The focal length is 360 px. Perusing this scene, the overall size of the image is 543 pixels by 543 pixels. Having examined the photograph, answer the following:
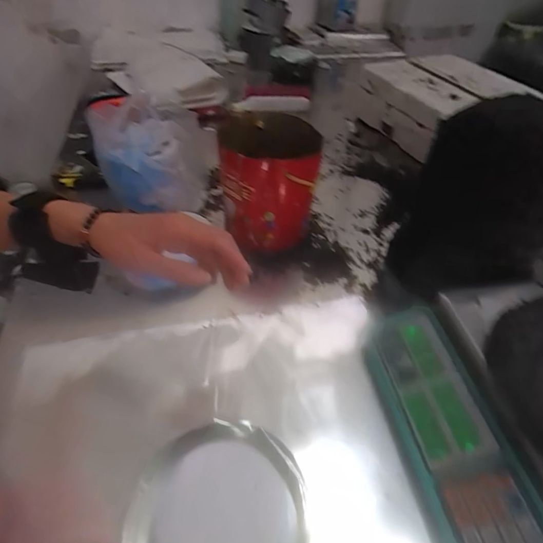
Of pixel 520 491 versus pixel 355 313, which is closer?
pixel 520 491

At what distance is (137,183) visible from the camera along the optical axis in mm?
602

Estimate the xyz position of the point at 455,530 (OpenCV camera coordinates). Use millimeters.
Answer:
(183, 259, 356)

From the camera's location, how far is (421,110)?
776mm

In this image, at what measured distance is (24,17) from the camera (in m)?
1.264

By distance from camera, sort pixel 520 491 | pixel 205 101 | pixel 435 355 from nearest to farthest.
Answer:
pixel 520 491
pixel 435 355
pixel 205 101

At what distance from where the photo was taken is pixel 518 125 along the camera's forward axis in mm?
483

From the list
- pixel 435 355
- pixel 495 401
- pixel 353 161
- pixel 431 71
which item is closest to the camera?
pixel 495 401

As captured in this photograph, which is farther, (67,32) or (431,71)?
(67,32)

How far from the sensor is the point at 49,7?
1.246 meters

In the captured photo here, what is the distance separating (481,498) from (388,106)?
2.675 feet

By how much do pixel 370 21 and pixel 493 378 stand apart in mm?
1613

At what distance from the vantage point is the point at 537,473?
33.4cm

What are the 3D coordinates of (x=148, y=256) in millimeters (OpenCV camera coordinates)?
(-105, -13, 303)

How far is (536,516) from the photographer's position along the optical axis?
12.75 inches

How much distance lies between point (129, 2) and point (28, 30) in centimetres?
41.1

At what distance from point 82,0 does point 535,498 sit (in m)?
1.706

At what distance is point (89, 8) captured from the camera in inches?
49.15

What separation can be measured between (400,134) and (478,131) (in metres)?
0.393

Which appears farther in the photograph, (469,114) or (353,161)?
(353,161)

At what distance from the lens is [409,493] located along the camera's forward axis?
401 mm

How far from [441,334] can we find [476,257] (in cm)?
18.4

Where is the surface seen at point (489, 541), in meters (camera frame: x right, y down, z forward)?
(0.206, 0.255, 0.337)
